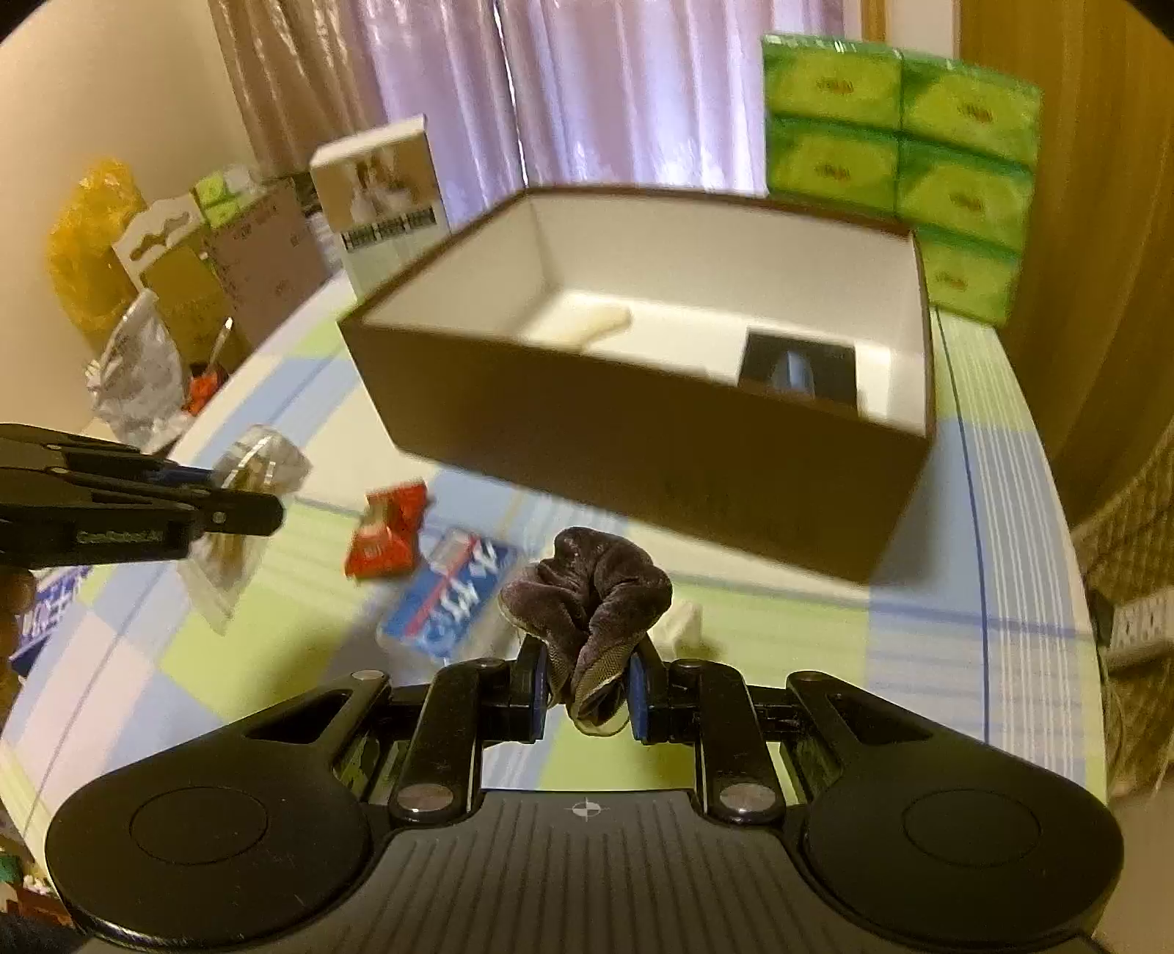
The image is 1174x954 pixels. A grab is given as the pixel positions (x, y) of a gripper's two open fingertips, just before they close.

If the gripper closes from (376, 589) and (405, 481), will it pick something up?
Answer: No

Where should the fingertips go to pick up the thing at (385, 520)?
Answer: [[338, 546], [437, 524]]

